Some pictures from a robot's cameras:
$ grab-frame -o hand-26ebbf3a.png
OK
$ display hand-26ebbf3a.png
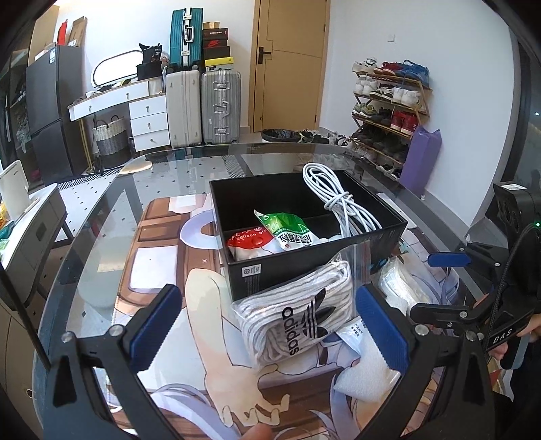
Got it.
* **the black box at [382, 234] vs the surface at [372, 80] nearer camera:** the black box at [382, 234]
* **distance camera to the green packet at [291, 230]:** 22 centimetres
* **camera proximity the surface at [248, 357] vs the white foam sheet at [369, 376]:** the white foam sheet at [369, 376]
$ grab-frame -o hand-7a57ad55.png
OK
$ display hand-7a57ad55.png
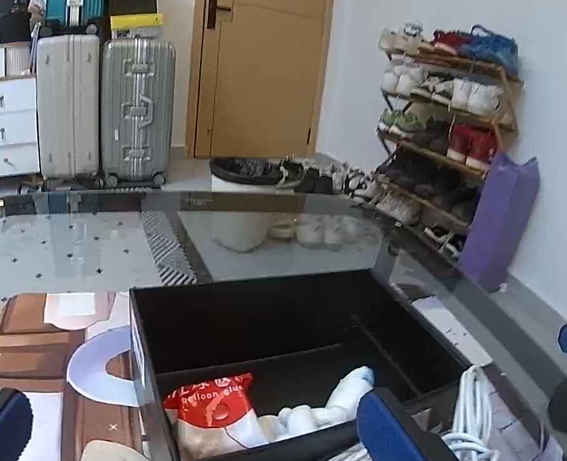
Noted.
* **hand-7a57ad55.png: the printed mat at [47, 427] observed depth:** 18 centimetres
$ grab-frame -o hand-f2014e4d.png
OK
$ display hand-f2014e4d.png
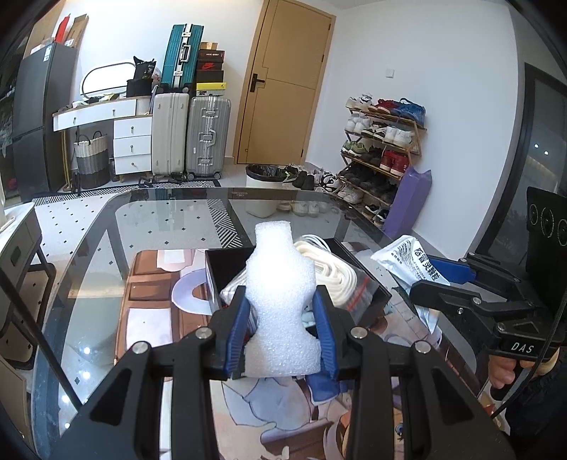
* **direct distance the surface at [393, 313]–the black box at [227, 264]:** 25 centimetres
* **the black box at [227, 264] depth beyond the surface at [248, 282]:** 12 centimetres
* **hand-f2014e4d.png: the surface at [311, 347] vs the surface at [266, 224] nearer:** the surface at [311, 347]
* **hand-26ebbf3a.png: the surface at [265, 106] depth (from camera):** 212 centimetres
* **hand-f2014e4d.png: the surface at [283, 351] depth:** 10 centimetres
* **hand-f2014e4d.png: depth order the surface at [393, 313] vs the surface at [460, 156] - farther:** the surface at [460, 156]
